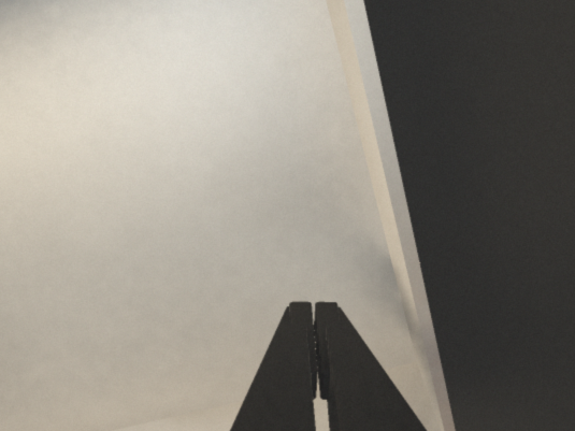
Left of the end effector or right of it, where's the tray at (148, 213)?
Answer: Left
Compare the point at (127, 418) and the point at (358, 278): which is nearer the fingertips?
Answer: The point at (358, 278)
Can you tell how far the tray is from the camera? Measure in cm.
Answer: 16.3cm
